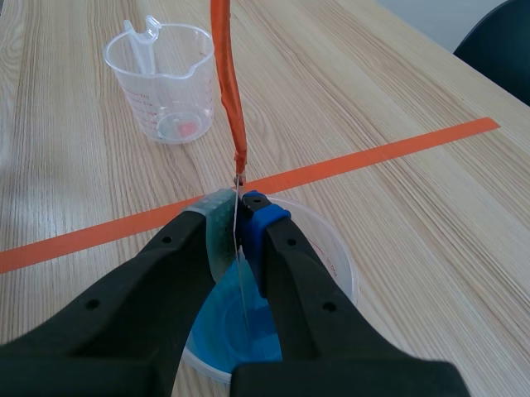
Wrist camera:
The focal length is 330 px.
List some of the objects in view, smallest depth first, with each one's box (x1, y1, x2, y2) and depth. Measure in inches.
- orange tape strip: [0, 117, 499, 274], 9.7 in
- clear plastic bowl: [182, 196, 359, 383], 10.2 in
- clear plastic measuring cup: [104, 16, 214, 143], 13.1 in
- dark chair: [455, 0, 530, 106], 18.3 in

